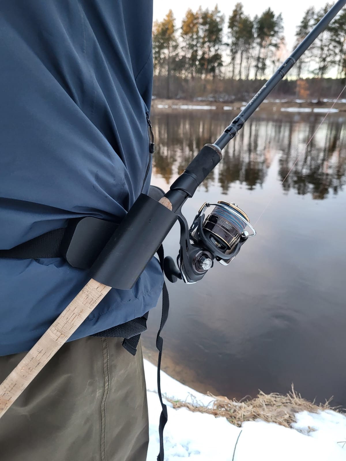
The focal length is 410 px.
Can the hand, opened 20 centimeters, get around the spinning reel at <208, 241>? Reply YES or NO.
YES
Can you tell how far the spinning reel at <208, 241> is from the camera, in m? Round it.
around 0.53 meters
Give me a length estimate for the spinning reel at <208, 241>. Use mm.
around 130 millimeters
